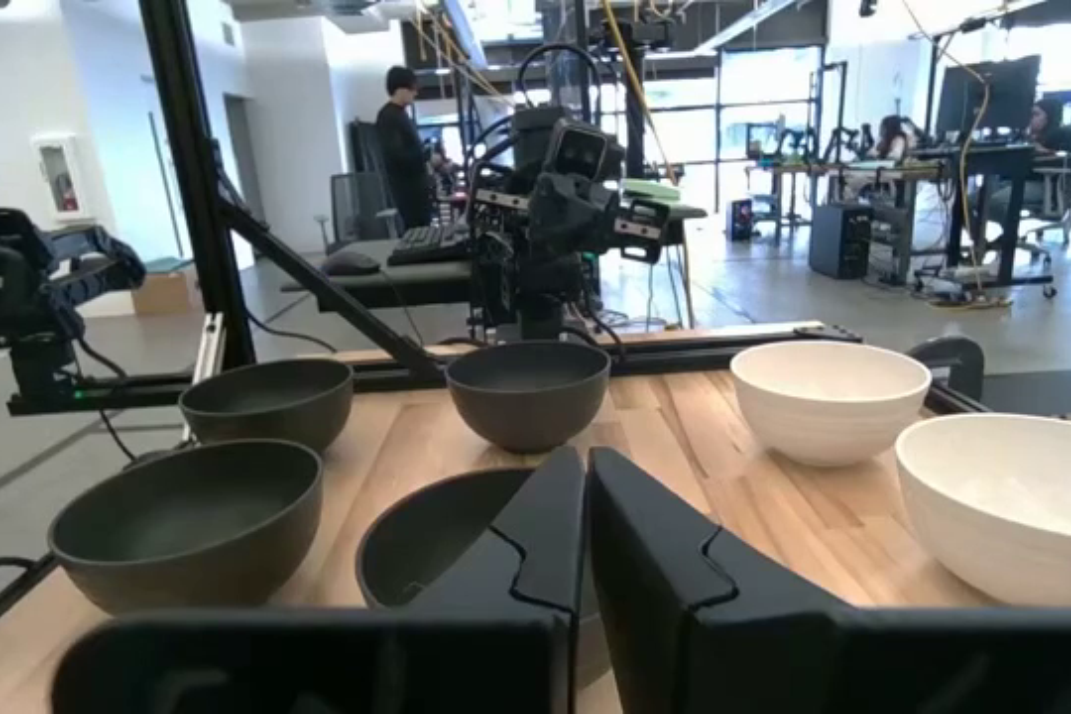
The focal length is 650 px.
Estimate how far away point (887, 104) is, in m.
4.97
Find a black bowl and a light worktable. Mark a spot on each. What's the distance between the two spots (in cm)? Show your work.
Black bowl: at (149, 534), depth ≈ 43.5 cm
Light worktable: at (820, 516), depth ≈ 45.6 cm
Gap in the image plane ≈ 46.5 cm
Depth gap = 45.6 - 43.5 = 2.1 cm
Distance = √(gap in the image plane² + depth gap²) = √(46.5² + 2.1²) = 46.5 cm
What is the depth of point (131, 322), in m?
4.74
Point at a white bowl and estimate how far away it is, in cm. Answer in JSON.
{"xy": [806, 409], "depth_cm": 47.8}
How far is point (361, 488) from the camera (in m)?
0.54
